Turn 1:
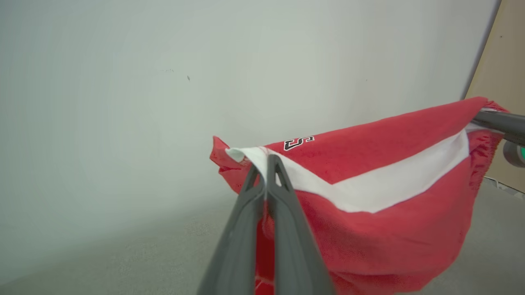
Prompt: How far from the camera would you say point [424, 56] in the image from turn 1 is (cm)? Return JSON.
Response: {"value_cm": 74.8}

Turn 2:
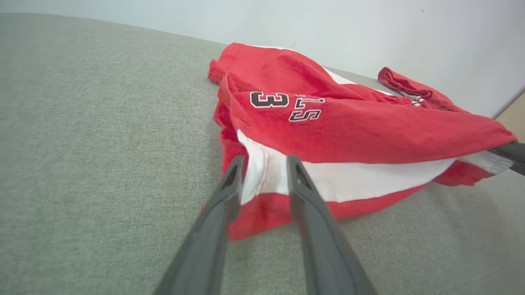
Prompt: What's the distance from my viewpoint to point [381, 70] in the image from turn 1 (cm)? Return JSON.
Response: {"value_cm": 66.2}

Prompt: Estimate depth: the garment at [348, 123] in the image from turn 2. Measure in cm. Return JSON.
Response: {"value_cm": 15.6}

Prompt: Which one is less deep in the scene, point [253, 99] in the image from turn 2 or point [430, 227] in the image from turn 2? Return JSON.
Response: {"value": "point [253, 99] in the image from turn 2"}

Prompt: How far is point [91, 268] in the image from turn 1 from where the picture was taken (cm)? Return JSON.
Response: {"value_cm": 29.4}

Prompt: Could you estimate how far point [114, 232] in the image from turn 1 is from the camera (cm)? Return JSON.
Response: {"value_cm": 43.3}

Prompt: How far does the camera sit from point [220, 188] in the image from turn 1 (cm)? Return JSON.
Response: {"value_cm": 52.7}

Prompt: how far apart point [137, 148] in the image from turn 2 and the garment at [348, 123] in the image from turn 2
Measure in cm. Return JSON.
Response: {"value_cm": 16.4}

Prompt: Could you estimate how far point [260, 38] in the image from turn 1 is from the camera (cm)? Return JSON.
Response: {"value_cm": 44.3}

